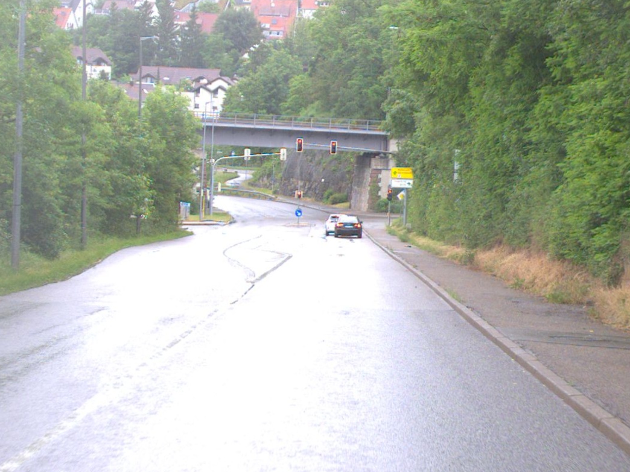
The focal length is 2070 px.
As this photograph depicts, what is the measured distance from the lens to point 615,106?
125 ft

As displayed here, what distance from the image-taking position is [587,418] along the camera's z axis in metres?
16.0

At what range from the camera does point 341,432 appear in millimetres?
14641

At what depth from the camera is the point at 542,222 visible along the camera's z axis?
52.0m

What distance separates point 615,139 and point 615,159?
1.39m

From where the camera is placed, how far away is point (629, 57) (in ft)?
114

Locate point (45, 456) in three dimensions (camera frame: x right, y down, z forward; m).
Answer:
(-1.71, 1.39, 13.13)

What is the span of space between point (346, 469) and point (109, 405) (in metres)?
4.49

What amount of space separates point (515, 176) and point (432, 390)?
45.5 meters

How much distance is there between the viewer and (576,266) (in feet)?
144

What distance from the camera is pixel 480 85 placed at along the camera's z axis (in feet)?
247

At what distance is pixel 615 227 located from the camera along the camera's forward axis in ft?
130

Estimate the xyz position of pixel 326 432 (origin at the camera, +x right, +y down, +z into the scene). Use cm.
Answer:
(8, 139, 1466)

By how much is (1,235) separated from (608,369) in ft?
105

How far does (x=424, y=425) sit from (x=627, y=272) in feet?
72.2

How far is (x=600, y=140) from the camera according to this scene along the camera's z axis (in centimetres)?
4093

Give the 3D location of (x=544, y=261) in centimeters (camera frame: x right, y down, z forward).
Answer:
(560, 62, 5039)
